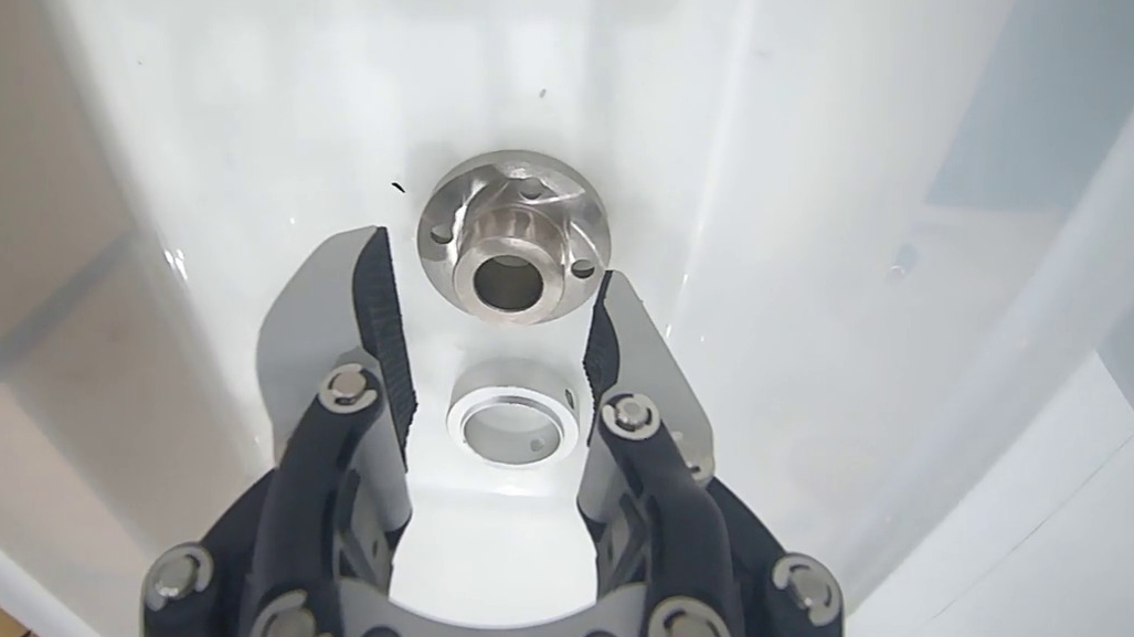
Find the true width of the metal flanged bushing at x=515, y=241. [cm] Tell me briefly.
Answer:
5.4 cm, roughly.
